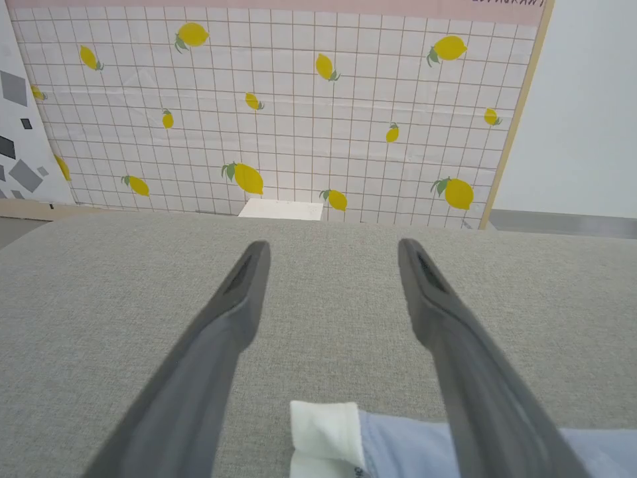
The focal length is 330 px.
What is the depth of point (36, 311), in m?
0.266
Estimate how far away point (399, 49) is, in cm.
68.6
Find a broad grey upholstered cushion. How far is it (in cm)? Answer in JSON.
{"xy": [34, 346], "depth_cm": 23.5}
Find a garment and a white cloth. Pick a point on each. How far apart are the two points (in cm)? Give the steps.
Garment: pixel (353, 443), depth ≈ 17.4 cm
White cloth: pixel (324, 422), depth ≈ 18.3 cm
Gap in the image plane ≈ 1.7 cm
Depth gap = 18.3 - 17.4 = 0.9 cm
Total distance = sqrt(gap in the image plane^2 + depth gap^2) = sqrt(1.7^2 + 0.9^2) = 1.9 cm
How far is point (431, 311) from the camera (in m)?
0.083
